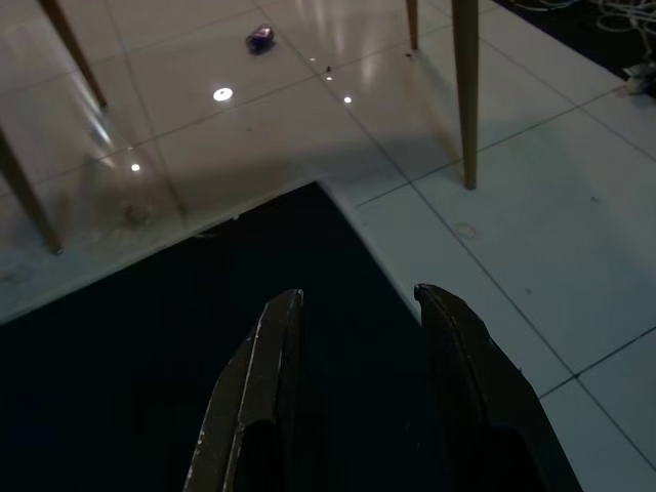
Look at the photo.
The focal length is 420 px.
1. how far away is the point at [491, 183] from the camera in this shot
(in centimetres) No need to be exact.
around 101 centimetres
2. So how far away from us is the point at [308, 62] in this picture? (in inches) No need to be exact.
around 53 inches
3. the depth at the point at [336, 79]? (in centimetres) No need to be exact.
around 128 centimetres
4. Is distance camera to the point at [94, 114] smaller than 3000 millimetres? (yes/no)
yes
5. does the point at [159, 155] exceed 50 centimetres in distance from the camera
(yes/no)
yes
